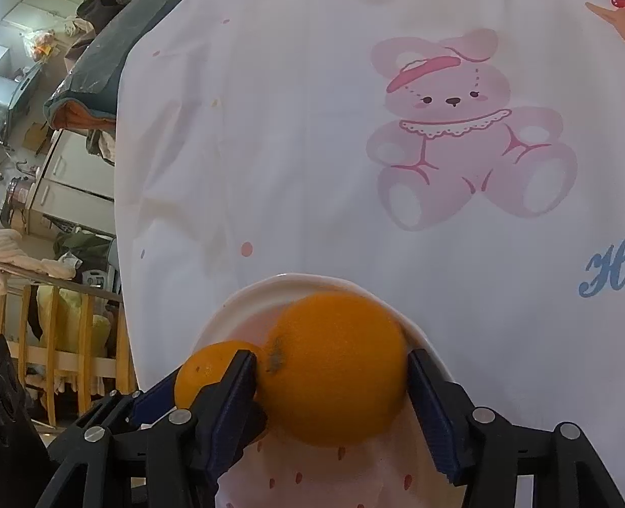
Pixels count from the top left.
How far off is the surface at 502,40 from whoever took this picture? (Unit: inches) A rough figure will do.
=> 5 in
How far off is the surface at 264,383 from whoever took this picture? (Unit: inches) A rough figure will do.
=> 4 in
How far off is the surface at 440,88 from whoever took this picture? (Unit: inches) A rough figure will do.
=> 6 in
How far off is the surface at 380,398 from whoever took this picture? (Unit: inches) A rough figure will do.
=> 4 in
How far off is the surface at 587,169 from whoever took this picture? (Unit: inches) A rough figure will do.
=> 4 in
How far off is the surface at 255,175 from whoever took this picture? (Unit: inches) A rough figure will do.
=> 9 in
